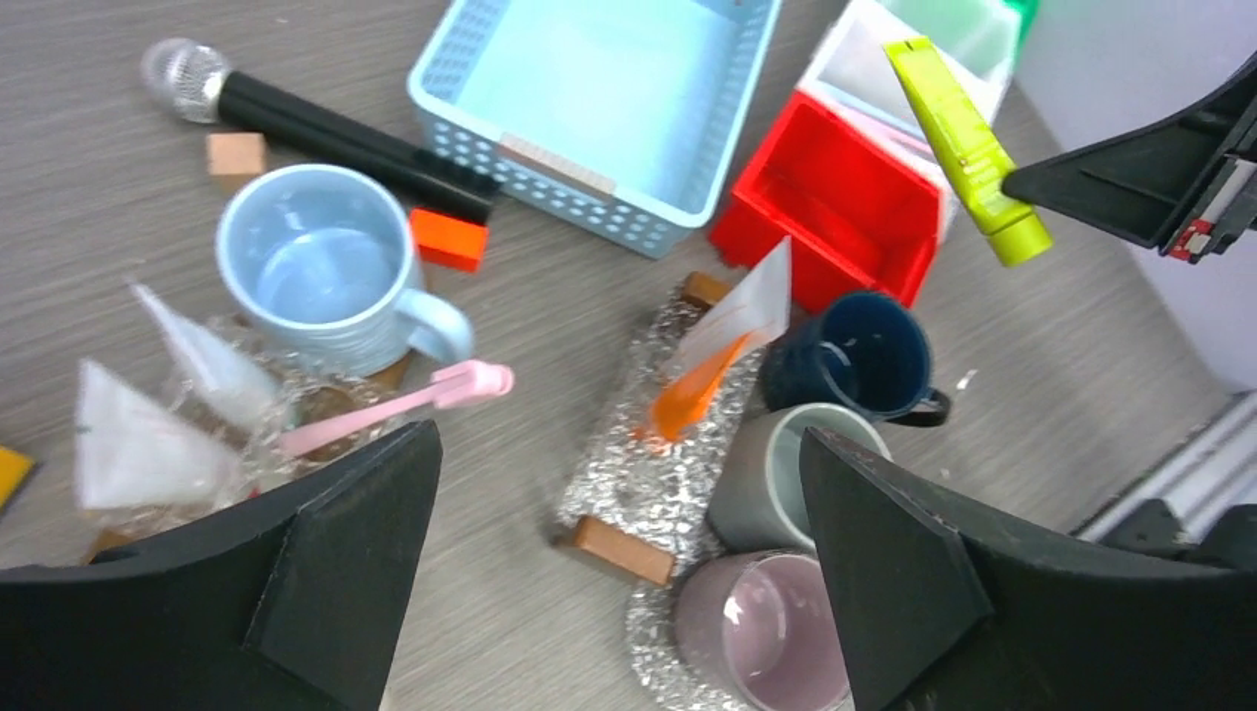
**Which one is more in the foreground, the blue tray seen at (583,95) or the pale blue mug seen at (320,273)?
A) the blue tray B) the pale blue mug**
B

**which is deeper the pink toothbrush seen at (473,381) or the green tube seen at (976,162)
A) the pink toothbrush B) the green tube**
B

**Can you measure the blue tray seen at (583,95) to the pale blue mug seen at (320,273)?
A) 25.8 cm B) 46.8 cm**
A

